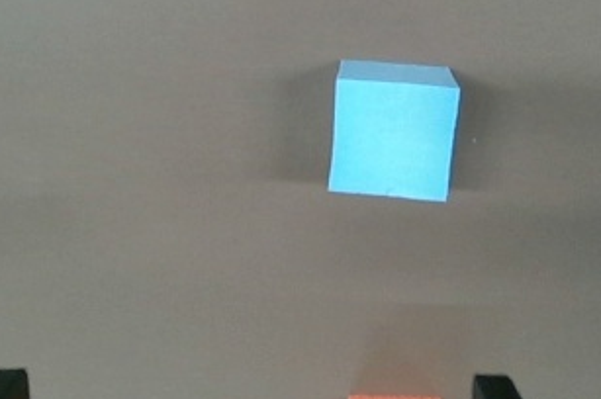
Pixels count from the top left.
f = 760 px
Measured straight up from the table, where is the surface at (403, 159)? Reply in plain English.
It's 5.9 cm up.
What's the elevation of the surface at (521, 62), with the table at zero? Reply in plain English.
It's 0.0 cm up.
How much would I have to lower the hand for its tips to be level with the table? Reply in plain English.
The drop is 28.6 cm.
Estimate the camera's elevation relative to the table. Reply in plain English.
It's 42.9 cm up.
